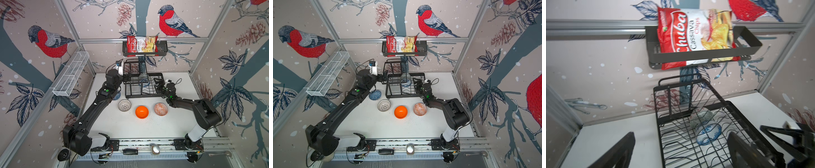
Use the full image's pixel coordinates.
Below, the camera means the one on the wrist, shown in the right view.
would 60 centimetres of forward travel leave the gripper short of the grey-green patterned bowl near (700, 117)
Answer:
no
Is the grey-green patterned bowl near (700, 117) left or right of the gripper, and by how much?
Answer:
Close to 3.7 inches right.
